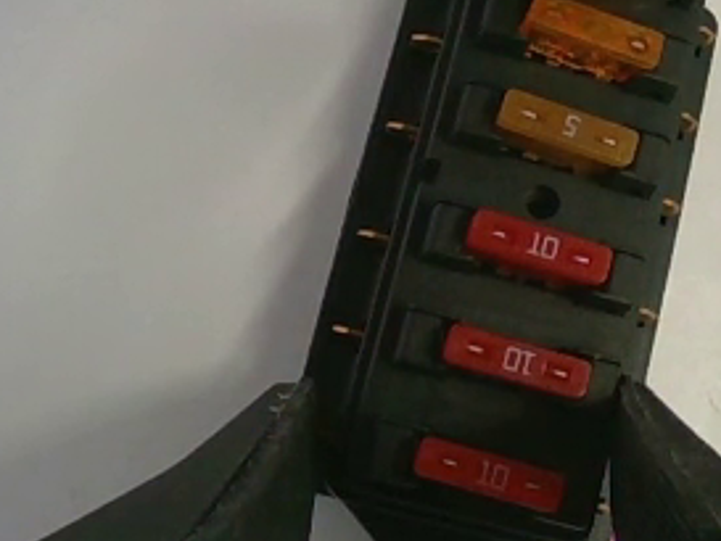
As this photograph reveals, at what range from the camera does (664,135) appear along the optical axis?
0.140 metres

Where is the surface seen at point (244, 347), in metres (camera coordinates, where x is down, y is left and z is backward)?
(0.012, 0.018, -0.161)

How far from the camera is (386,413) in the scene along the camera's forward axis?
0.428 ft

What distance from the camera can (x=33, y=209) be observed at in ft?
0.534

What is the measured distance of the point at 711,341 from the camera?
0.166 metres

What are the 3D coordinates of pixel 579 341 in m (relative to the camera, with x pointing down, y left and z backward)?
(0.009, -0.029, -0.133)

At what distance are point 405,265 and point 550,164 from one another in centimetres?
2.4

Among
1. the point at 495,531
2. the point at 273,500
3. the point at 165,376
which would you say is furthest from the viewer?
the point at 165,376

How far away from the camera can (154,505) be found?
93 millimetres

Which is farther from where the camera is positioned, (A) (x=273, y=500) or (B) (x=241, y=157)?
(B) (x=241, y=157)

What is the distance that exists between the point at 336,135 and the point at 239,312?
0.032m

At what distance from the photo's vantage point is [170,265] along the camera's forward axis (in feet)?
0.533

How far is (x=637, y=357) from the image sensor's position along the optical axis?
135 mm

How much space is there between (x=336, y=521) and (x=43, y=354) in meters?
0.050

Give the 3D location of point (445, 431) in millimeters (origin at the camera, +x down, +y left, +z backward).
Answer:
(20, -11, -130)

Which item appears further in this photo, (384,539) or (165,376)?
(165,376)

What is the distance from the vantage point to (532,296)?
5.27 inches

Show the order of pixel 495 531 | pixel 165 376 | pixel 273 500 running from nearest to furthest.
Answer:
pixel 273 500
pixel 495 531
pixel 165 376

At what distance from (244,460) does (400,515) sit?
3.4cm

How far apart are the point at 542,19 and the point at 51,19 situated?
8.0 centimetres

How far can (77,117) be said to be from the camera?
16.5 cm

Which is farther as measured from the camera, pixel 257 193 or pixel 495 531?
pixel 257 193

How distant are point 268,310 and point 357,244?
25 mm
